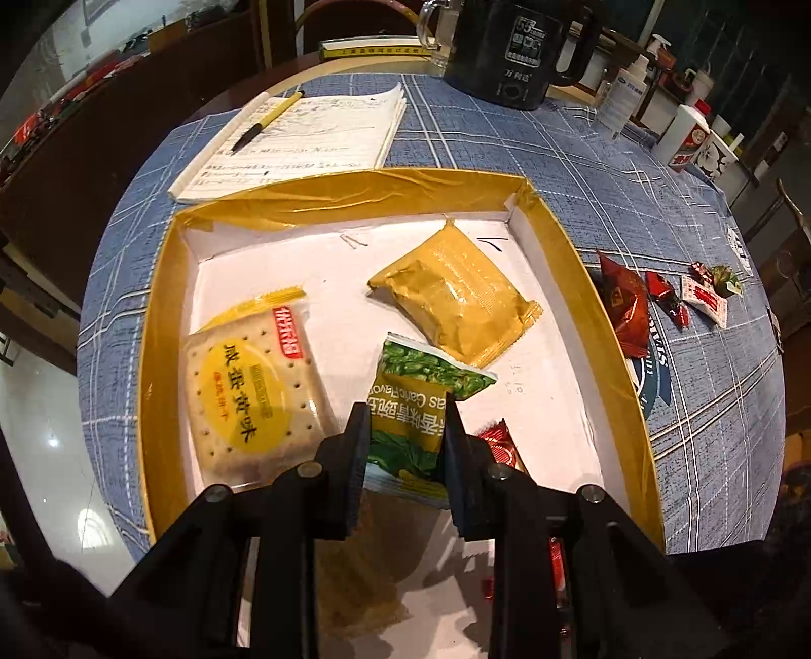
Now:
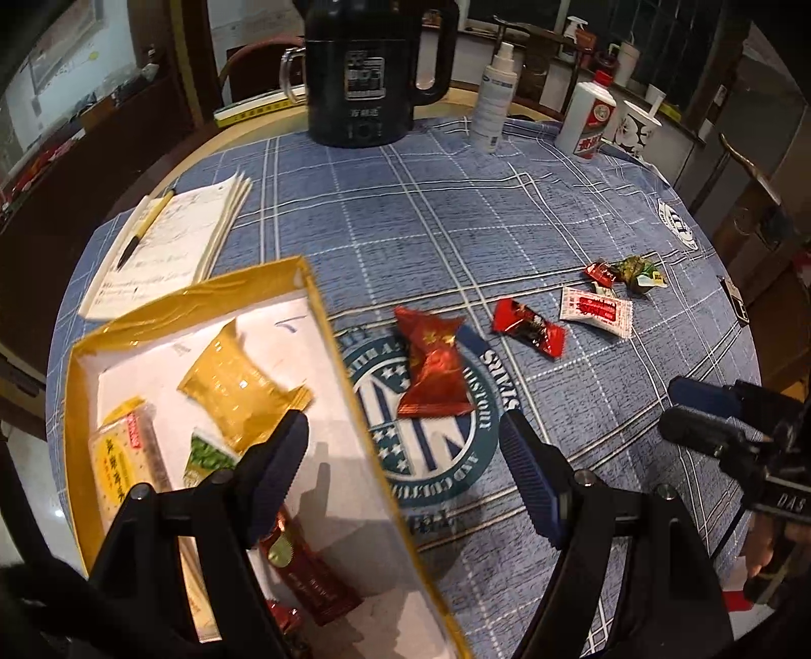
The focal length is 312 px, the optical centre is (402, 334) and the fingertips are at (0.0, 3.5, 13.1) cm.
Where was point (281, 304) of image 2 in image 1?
[479, 221]
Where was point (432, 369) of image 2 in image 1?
[635, 312]
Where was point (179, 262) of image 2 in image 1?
[335, 153]
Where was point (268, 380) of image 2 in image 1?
[510, 285]
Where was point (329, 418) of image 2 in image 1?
[547, 342]
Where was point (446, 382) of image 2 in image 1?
[641, 325]
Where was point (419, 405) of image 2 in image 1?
[621, 342]
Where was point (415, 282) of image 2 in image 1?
[589, 236]
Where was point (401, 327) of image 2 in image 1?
[606, 271]
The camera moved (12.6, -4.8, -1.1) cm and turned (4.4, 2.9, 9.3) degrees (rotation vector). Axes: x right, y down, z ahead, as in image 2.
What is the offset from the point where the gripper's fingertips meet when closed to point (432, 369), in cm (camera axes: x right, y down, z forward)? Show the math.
Match in image 1: (635, 312)
Lens distortion: too large to triangulate
Depth ≈ 18.4 cm
Right of the camera = (x - centre x) * depth / focal length = (432 - 402) * 18.4 / 312 = 1.8 cm
Down from the camera = (y - centre y) * depth / focal length = (369 - 334) * 18.4 / 312 = 2.1 cm
Offset = (right, down, depth) - fingertips = (1.8, 2.1, 18.4) - (0.0, 3.5, 13.1) = (1.8, -1.4, 5.3) cm
Between the fingers? no
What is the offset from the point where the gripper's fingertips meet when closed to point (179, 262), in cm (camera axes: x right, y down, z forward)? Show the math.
Match in image 1: (335, 153)
Lens distortion: too large to triangulate
Depth ≈ 23.2 cm
Right of the camera ≈ -21.0 cm
Down from the camera ≈ -6.7 cm
Offset = (right, down, depth) - fingertips = (-21.0, -6.7, 23.2) - (0.0, 3.5, 13.1) = (-21.0, -10.2, 10.1) cm
Between the fingers? no
